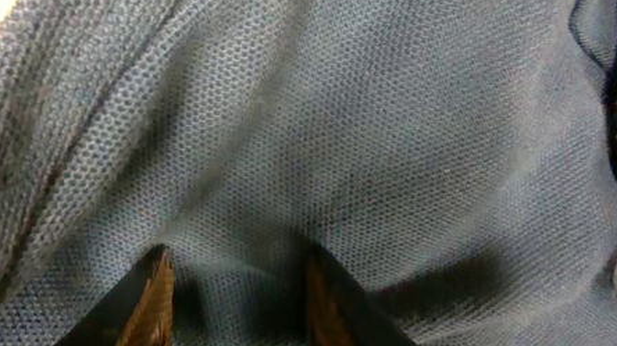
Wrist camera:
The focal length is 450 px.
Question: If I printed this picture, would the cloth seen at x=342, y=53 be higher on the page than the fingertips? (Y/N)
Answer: Y

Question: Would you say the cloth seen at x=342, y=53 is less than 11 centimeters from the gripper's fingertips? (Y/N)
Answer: Y

